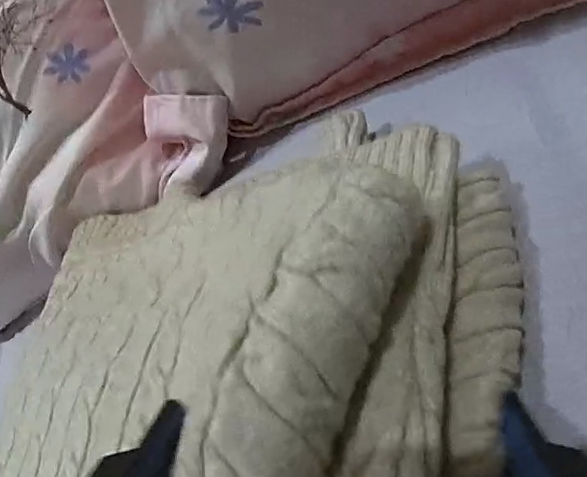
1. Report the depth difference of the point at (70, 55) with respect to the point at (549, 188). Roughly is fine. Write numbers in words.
ten centimetres
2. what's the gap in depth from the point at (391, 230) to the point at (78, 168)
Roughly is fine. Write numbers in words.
fourteen centimetres
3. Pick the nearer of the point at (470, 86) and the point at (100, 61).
the point at (470, 86)
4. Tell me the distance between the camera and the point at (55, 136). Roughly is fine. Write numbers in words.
twenty-five centimetres
